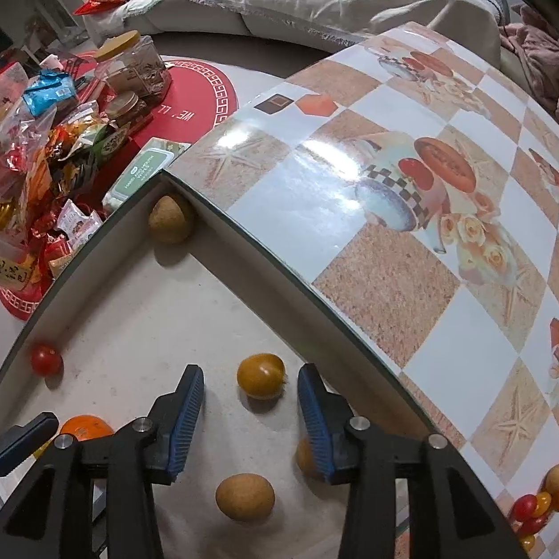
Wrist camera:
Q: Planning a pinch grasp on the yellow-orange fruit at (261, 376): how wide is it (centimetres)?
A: 2.1 cm
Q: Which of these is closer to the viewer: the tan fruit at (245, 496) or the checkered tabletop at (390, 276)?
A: the tan fruit
